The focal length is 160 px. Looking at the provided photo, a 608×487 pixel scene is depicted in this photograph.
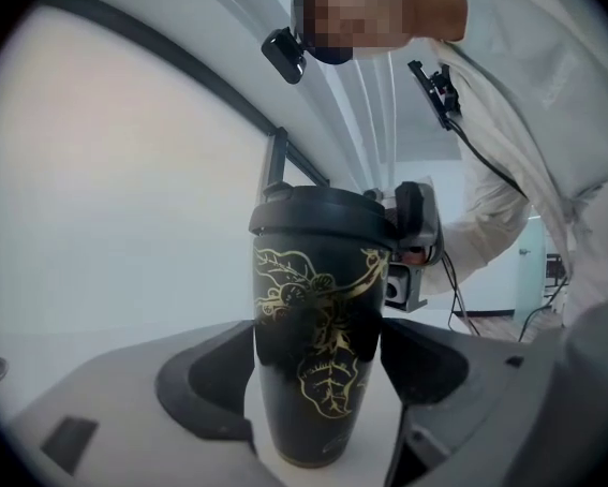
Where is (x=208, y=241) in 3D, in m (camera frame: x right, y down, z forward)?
(-0.463, -0.006, 0.730)

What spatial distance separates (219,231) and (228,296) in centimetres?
35.4

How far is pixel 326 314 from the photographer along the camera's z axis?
0.076m

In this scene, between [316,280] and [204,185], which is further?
[204,185]

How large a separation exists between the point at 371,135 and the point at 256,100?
3.801 feet

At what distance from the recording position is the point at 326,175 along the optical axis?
6.066 feet

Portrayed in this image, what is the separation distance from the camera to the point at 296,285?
3.05 inches

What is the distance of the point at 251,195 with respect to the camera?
3.178ft

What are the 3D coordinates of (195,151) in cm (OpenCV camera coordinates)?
(-52.0, -42.9, 63.2)

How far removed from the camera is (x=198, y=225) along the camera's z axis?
0.683 meters

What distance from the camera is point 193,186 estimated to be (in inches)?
25.45

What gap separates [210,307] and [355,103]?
5.597 ft

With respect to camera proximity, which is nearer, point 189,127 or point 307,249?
point 307,249

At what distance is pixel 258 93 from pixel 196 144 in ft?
1.701

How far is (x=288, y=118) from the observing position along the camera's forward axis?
3.296 ft

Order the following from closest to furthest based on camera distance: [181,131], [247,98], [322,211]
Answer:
1. [322,211]
2. [181,131]
3. [247,98]

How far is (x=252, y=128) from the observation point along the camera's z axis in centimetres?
92.1

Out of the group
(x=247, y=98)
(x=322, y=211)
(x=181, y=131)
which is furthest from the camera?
(x=247, y=98)

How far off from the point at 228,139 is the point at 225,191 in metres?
0.307

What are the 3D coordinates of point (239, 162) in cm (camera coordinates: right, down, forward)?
(-38.6, -47.5, 86.7)

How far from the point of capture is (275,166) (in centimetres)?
103.5

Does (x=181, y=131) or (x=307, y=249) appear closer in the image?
(x=307, y=249)

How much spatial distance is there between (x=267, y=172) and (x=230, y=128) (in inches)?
13.88
